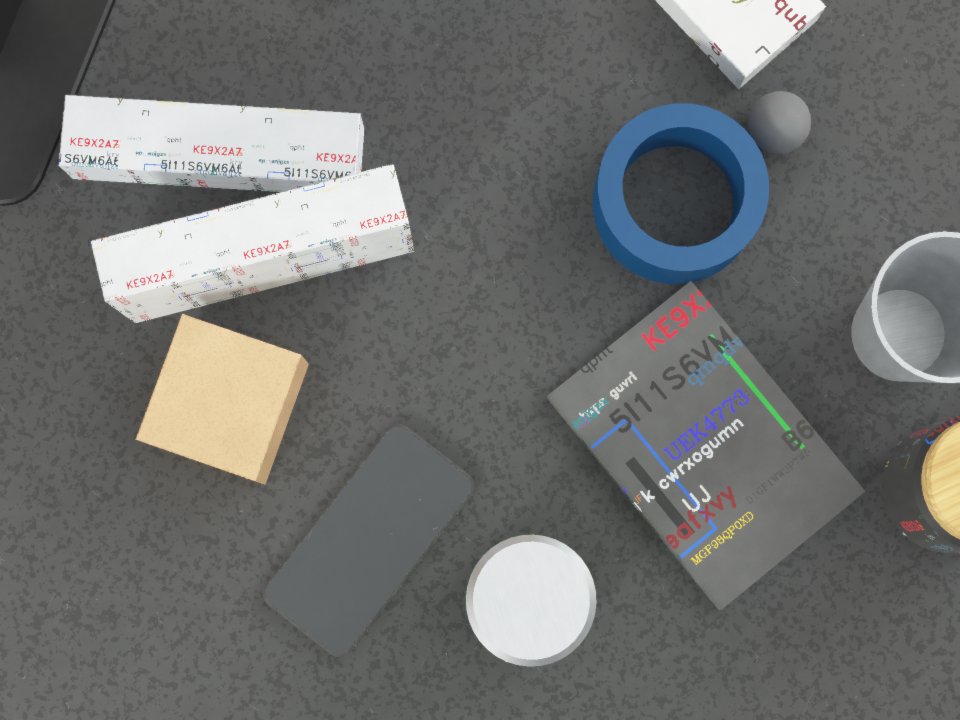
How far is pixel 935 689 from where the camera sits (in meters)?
1.041

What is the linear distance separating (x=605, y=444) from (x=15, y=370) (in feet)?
1.245

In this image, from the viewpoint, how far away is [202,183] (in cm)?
106.8

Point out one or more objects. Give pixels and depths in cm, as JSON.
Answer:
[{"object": "book", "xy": [705, 445], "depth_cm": 104.7}]

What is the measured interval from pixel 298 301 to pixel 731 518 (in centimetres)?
30.8

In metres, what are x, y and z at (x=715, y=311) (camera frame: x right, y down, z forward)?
(0.150, -0.031, 1.057)

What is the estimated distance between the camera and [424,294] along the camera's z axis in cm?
107.1

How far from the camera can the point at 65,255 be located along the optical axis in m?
1.073

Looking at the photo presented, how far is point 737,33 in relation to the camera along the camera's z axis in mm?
1064

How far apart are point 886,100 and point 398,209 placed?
0.340m

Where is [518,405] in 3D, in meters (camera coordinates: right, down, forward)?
(0.025, 0.029, 1.062)

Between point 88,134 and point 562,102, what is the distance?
11.97 inches

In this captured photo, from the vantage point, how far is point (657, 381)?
3.450ft

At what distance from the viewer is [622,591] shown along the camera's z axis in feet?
3.438

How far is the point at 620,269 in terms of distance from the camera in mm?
1073
